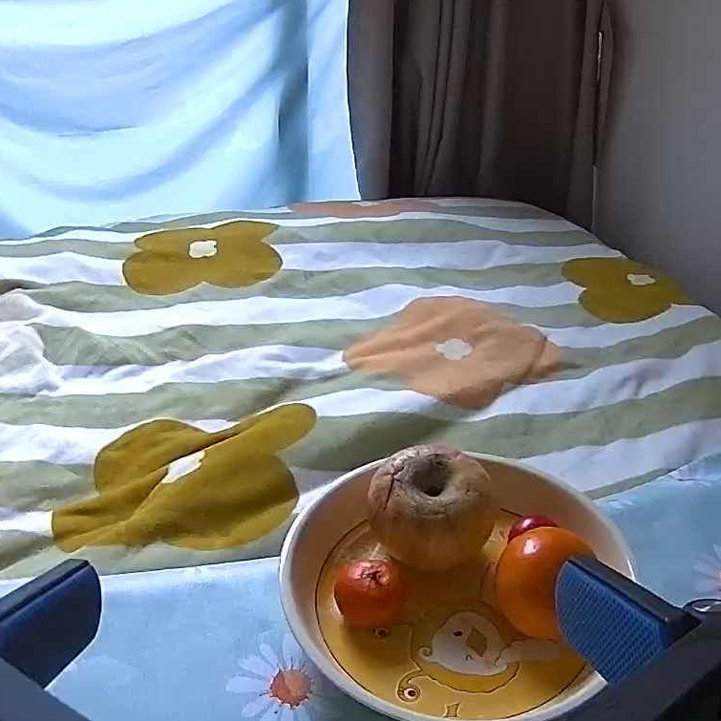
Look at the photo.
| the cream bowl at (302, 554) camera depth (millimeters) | 390 |
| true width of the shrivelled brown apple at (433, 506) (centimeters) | 6.8 |
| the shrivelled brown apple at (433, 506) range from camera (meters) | 0.369 |
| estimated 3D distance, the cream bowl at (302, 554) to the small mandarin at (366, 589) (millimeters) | 47 |
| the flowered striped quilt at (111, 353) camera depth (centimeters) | 94.2 |
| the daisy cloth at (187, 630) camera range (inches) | 14.7 |
